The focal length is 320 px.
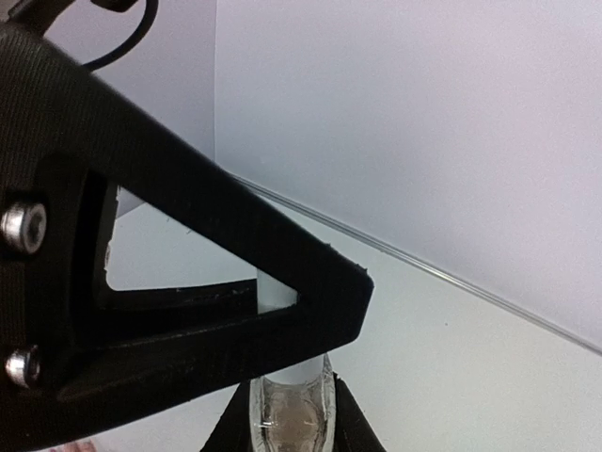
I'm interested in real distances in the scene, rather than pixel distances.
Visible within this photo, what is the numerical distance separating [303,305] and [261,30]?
677mm

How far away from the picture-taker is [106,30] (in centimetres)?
45.6

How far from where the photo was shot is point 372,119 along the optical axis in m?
0.554

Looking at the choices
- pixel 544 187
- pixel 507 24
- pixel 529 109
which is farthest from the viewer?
pixel 544 187

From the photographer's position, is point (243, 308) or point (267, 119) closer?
point (243, 308)

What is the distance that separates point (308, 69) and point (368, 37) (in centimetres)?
13.6

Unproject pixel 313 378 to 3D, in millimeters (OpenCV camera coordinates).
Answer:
(5, 37, 73)

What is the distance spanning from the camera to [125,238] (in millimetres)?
568

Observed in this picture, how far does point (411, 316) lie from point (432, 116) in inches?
13.15

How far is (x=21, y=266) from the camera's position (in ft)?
0.117

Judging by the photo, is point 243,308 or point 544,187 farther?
point 544,187

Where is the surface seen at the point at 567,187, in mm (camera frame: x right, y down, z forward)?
(449, -64, 398)

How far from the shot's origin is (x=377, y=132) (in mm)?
560

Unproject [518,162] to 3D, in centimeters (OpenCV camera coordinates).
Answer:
(36.8, -10.6, 43.7)

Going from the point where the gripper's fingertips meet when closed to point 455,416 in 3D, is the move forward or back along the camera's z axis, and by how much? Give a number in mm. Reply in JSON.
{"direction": "forward", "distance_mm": 255}

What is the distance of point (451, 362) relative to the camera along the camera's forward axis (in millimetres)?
421

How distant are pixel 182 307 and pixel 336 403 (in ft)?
0.156

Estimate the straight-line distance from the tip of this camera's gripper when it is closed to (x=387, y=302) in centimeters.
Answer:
44.8

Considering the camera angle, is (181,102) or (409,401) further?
(181,102)

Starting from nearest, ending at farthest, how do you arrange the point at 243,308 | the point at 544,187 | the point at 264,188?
the point at 243,308 → the point at 544,187 → the point at 264,188

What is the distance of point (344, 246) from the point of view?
24.22 inches

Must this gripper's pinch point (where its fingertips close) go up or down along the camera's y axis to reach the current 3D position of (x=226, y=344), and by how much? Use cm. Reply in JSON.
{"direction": "up", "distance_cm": 3.0}

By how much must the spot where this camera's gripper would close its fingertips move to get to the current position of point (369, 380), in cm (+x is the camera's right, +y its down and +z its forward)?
(9.9, 15.6, 30.1)

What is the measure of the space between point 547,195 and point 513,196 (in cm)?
6.4

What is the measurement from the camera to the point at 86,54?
0.447 meters

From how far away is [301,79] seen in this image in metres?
0.595

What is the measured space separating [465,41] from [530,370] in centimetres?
54.1
